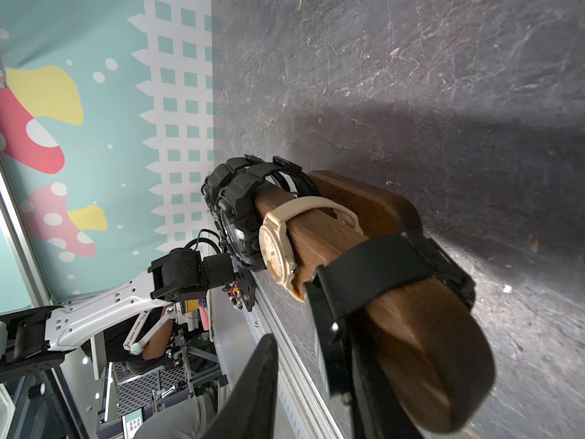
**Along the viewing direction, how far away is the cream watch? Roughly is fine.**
5 in

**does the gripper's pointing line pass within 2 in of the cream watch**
yes

